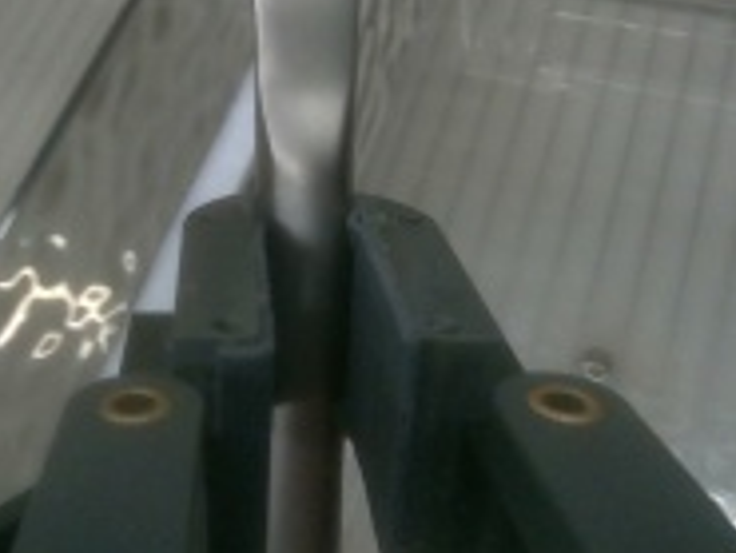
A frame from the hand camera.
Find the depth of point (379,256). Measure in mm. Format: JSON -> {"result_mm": 84}
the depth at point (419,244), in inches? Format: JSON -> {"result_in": 3.5}
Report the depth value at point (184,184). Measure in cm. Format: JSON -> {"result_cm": 25.4}
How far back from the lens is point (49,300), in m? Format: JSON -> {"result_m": 0.200}
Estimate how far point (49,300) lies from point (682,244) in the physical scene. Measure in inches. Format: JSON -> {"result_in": 6.6}
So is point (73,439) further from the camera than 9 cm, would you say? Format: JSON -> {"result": false}
